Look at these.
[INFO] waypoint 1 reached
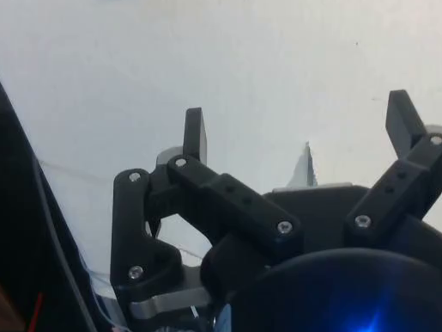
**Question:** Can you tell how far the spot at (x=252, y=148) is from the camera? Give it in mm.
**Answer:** 713 millimeters

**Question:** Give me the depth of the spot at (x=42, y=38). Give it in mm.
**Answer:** 608 millimeters

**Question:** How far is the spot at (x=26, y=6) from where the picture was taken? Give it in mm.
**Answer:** 582 millimeters

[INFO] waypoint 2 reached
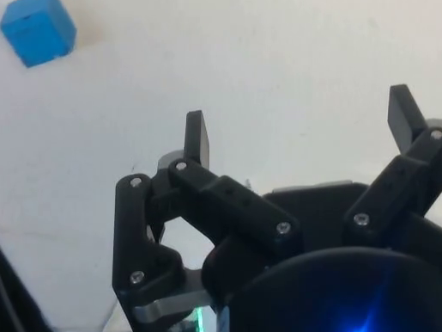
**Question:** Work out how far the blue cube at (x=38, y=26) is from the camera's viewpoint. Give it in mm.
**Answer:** 509 millimeters

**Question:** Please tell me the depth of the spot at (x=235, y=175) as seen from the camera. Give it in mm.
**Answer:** 720 millimeters

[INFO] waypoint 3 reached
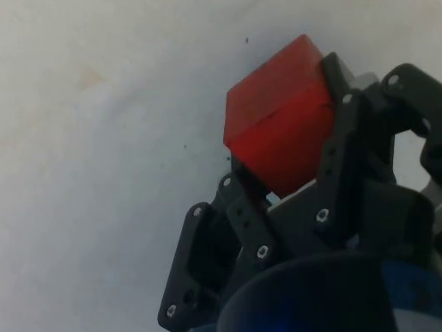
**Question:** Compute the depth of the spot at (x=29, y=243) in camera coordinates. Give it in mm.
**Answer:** 419 millimeters

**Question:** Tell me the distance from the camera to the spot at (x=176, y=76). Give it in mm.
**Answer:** 328 millimeters

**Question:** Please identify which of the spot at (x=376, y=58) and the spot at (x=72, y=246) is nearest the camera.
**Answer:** the spot at (x=376, y=58)

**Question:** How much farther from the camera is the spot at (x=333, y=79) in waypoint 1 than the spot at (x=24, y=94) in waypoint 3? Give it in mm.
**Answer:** 295 millimeters

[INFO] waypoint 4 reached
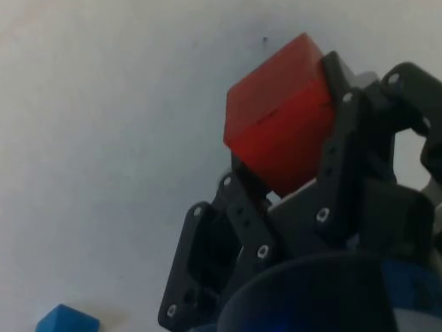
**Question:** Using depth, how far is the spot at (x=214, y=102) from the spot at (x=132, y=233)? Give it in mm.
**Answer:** 166 millimeters

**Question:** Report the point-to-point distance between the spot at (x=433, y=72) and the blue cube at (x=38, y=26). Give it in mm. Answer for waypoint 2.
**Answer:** 448 millimeters

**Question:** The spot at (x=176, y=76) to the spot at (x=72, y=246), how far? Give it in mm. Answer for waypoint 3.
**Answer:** 178 millimeters

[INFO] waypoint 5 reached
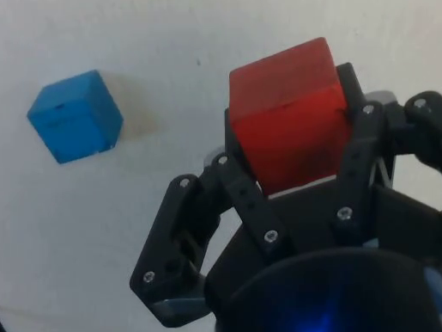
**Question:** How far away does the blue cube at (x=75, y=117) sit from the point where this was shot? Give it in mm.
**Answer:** 405 millimeters

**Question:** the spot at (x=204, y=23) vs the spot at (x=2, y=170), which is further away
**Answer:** the spot at (x=2, y=170)

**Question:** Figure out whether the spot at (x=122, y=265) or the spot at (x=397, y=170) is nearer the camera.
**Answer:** the spot at (x=397, y=170)

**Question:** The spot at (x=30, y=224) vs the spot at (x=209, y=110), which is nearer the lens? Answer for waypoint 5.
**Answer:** the spot at (x=209, y=110)

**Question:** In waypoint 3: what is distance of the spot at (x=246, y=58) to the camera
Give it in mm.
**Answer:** 319 millimeters

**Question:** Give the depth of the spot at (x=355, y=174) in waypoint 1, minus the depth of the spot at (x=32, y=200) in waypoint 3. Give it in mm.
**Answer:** 351 millimeters

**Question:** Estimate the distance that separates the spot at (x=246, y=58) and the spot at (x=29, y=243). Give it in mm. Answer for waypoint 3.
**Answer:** 232 millimeters

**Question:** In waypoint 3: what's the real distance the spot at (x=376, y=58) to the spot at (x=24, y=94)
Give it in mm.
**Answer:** 220 millimeters

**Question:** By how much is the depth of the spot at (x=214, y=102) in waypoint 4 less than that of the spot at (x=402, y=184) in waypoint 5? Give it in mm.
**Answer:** 101 millimeters

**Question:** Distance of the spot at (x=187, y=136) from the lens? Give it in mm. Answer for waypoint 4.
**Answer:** 413 millimeters

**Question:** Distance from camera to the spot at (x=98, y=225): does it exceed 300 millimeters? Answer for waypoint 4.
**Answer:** yep

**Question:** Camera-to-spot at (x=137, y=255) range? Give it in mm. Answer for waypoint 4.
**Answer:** 509 millimeters

